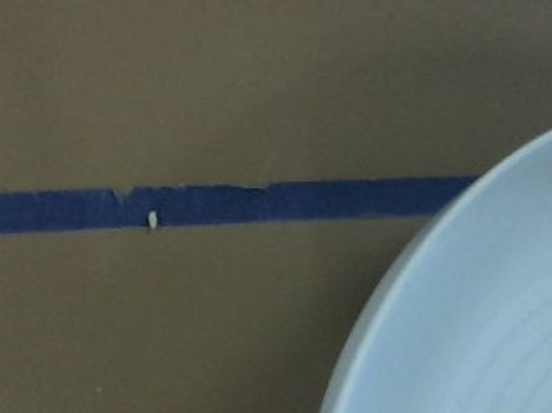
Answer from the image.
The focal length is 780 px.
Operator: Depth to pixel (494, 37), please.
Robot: ~8.1 inches
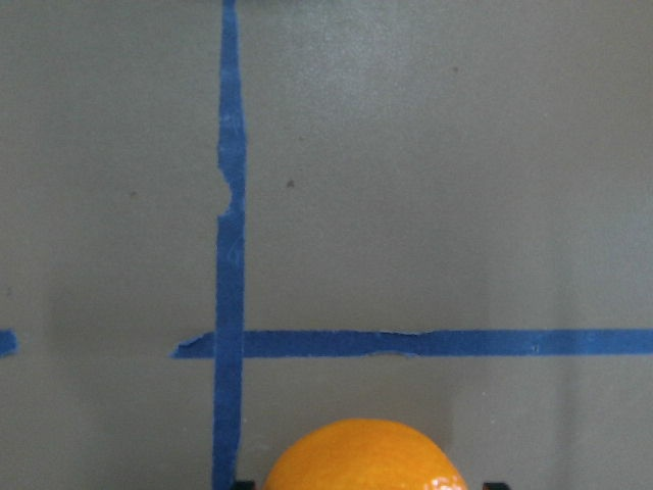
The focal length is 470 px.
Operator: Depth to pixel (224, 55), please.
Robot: ~6.5 inches
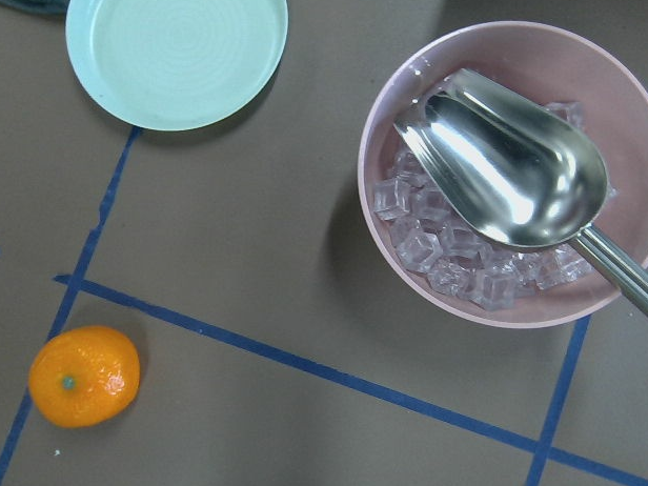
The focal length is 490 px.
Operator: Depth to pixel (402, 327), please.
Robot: ~15.6 inches
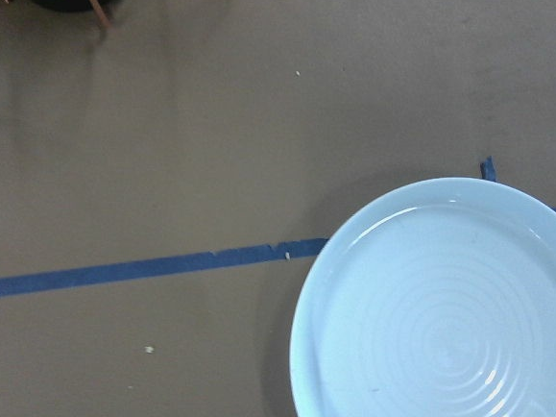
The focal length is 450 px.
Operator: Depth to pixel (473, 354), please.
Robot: ~9.8 inches
